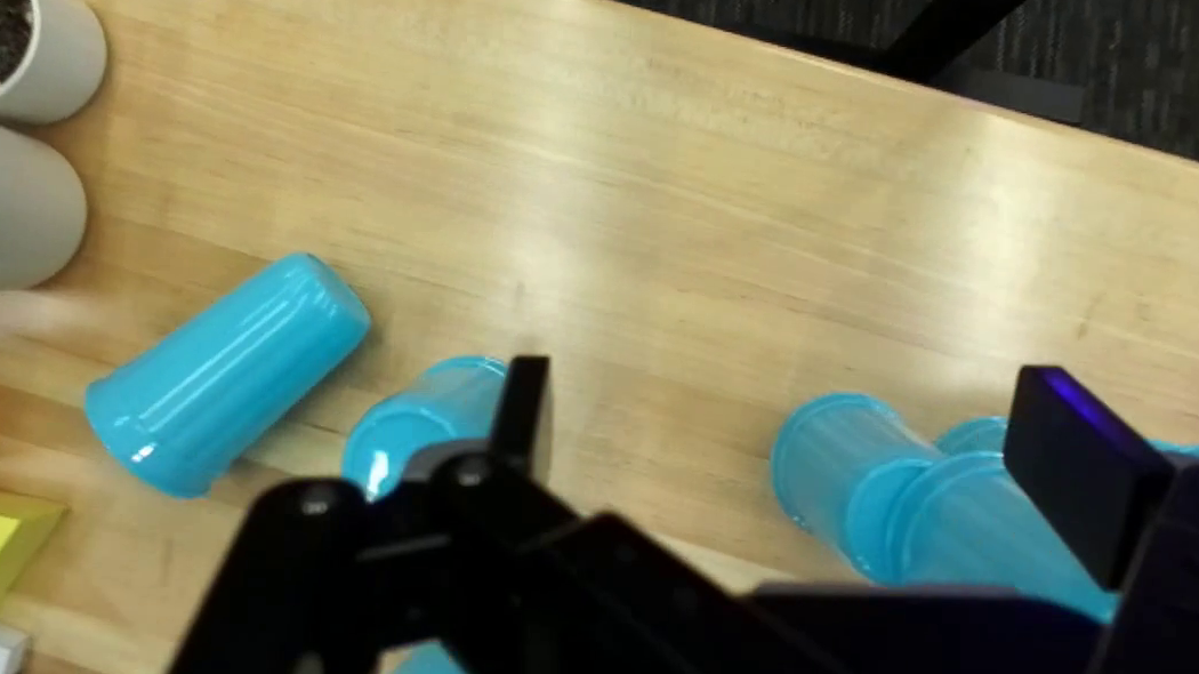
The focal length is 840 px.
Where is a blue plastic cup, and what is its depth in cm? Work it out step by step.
Location: (187, 404)
Endpoints: (195, 317), (268, 427)
Span in pixels = √((268 - 195)² + (427 - 317)²) = 132 px
Actual span ≈ 6.3 cm
Depth = focal length × actual span / span in pixels = 840 × 6.3 / 132 = 40.1 cm
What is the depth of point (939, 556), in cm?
27.4
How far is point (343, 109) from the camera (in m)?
0.457
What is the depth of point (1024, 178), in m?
0.433
